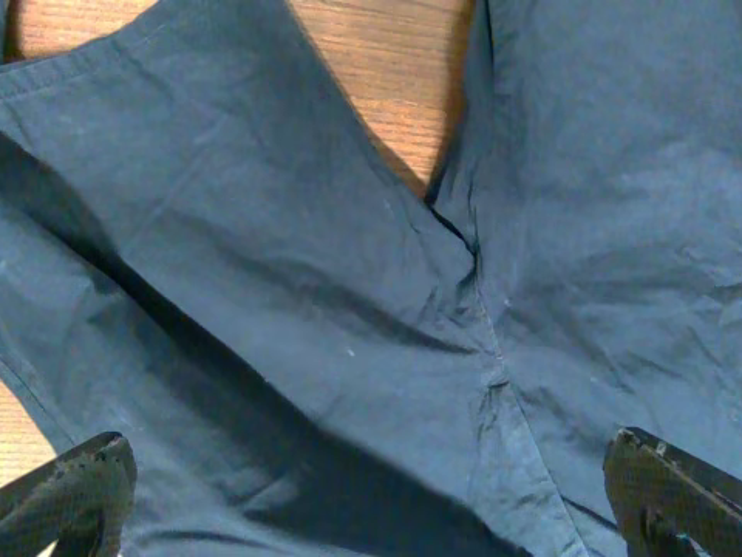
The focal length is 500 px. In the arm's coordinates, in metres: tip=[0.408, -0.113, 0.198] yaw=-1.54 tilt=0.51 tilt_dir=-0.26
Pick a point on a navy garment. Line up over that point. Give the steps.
Navy garment: pixel (370, 358)
Going straight down, the gripper lands at: (316, 345)
Error right in the picture ≈ 0.032 m
Error up in the picture ≈ -0.008 m
Picture right, in the arm's axes = (cos(yaw), sin(yaw)) = (cos(-1.54), sin(-1.54)) = (0.031, -1.000)
Picture up, in the arm's axes = (-sin(yaw), cos(yaw)) = (1.000, 0.031)
Move = error right × picture right + error up × picture up = 0.032 × (0.031, -1.000) + (-0.008) × (1.000, 0.031) = (-0.007, -0.032) m
Goal = tip + move = (0.408, -0.113) + (-0.007, -0.032) = (0.401, -0.145) m
Distance to move = √((-0.007)² + (-0.032)²) = 0.033 m
Already lined up (within 0.02 m)? 0.033 ≥ 0.02, so no
